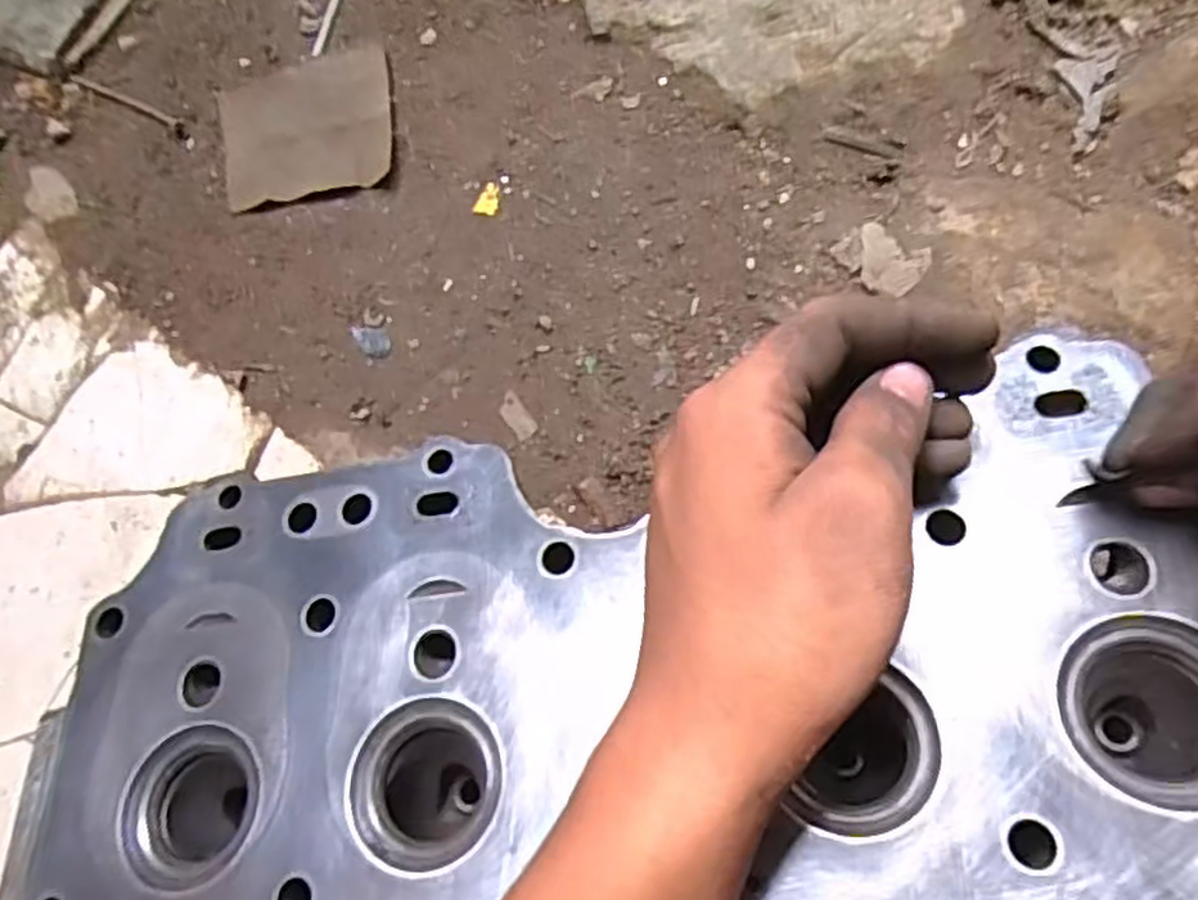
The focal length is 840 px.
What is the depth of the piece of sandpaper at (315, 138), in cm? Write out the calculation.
Opposite edges: (223, 144), (392, 111)
True size: about 9.1 cm
Size in pixels = sqrt((392 - 223)^2 + (144 - 111)^2) = 172 px
Distance = focal length * true size / size in pixels = 840 * 9.1 / 172 = 44.4 cm
